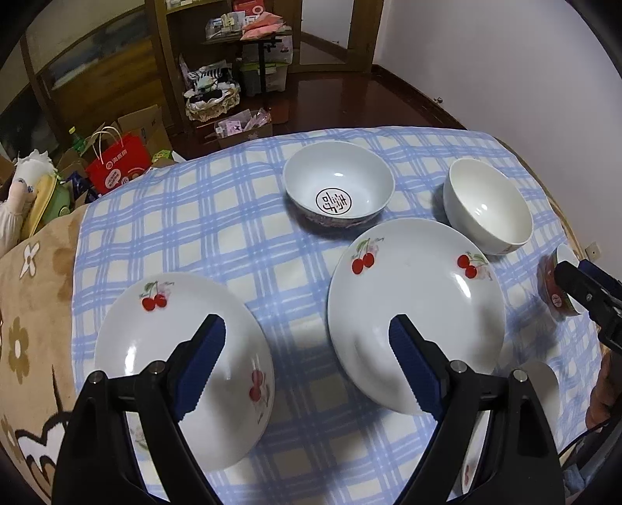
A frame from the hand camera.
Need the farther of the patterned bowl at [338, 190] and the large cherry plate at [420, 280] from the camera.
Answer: The patterned bowl
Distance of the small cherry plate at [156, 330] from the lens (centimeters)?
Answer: 19.4 centimeters
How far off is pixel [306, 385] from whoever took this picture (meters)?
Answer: 0.180 meters
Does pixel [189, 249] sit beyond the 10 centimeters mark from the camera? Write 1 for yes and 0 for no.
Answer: 1
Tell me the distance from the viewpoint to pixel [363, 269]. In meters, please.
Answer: 0.224 meters
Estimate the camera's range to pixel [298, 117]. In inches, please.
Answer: 45.0 inches
